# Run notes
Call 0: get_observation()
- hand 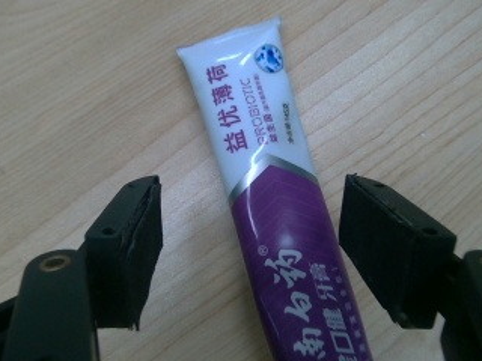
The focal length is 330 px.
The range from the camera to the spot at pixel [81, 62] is 154 millimetres.
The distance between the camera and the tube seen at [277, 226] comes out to 117 millimetres.
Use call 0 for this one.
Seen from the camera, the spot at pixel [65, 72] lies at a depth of 153 millimetres.
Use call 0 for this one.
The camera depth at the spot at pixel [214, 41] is 144 millimetres.
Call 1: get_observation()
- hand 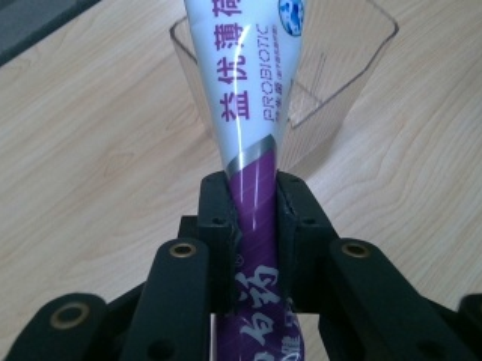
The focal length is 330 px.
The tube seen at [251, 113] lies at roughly 89 millimetres from the camera.
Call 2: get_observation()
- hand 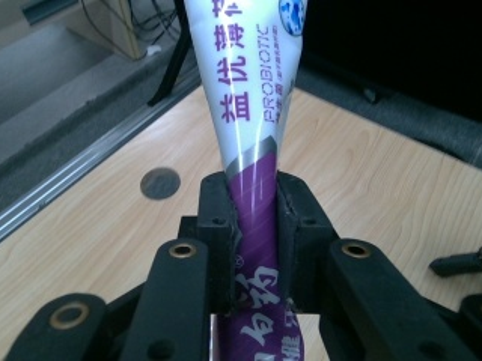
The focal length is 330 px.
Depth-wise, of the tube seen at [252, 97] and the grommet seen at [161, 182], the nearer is the tube.
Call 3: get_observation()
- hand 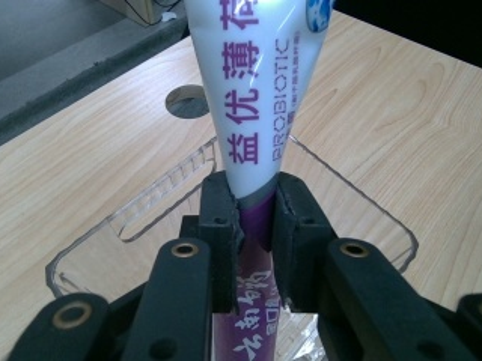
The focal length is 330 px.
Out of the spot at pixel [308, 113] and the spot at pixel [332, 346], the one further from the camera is the spot at pixel [308, 113].
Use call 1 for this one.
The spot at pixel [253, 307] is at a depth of 86 millimetres.
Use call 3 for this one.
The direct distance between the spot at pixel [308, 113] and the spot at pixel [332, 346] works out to 268 millimetres.
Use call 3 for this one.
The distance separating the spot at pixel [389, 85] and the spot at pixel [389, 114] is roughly 46 millimetres.
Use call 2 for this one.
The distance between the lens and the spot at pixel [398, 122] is 1282 millimetres.
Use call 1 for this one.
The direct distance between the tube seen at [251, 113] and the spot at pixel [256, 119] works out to 2 millimetres.
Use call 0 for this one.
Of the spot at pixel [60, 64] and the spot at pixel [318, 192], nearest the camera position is the spot at pixel [318, 192].
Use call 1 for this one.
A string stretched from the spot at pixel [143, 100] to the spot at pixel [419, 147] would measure 250 millimetres.
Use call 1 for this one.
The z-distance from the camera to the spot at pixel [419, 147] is 284 millimetres.
